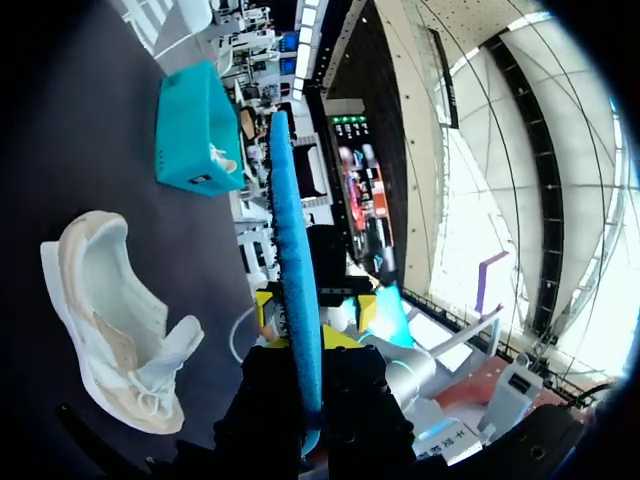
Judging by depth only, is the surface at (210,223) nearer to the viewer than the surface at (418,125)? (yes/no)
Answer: Yes.
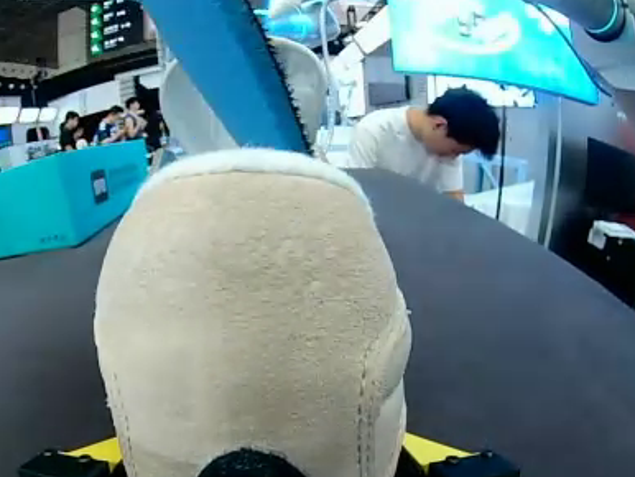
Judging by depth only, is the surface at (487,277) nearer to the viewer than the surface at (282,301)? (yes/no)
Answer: No.
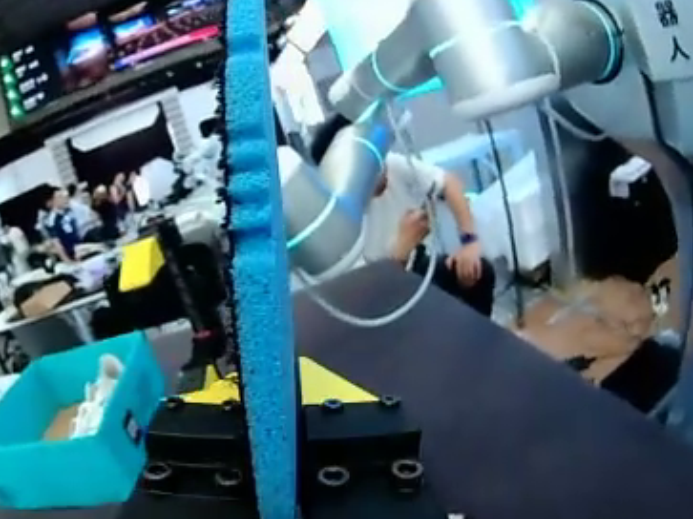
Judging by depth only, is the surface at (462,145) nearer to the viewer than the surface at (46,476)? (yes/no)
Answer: No.
